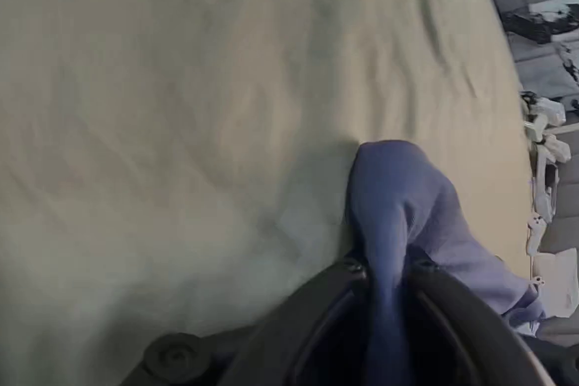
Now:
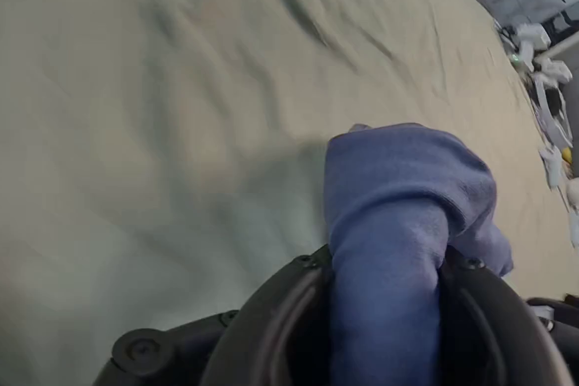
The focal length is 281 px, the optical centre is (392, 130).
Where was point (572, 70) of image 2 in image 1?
[572, 153]
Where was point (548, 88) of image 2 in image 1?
[548, 163]
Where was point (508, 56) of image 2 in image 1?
[523, 121]
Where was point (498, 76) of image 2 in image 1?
[517, 138]
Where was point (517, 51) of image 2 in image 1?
[531, 119]
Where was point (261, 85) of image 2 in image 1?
[404, 79]
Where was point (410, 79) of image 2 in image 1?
[478, 119]
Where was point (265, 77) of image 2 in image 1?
[407, 73]
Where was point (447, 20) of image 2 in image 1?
[498, 72]
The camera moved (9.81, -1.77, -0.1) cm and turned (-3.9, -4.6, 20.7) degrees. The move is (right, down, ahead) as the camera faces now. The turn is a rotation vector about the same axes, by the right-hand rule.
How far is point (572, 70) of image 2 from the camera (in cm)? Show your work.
In image 1: (572, 153)
Lens distortion: too large to triangulate
Estimated depth ≈ 110.7 cm
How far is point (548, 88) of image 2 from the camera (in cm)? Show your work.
In image 1: (548, 163)
Lens distortion: too large to triangulate
Estimated depth ≈ 93.9 cm
